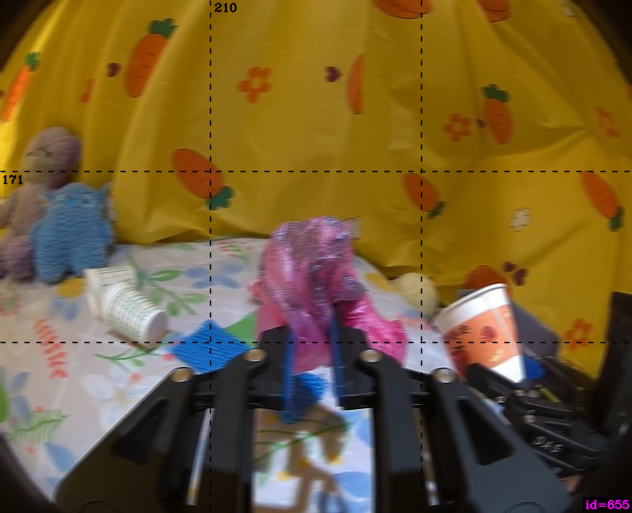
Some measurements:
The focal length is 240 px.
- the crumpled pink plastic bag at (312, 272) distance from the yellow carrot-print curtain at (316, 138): 14.6 inches
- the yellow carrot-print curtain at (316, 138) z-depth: 15.9 inches
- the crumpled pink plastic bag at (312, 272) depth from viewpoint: 3.9 inches
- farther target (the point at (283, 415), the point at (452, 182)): the point at (452, 182)
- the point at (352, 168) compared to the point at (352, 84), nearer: the point at (352, 84)
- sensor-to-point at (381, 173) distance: 21.7 inches
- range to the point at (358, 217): 20.1 inches
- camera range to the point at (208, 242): 19.0 inches
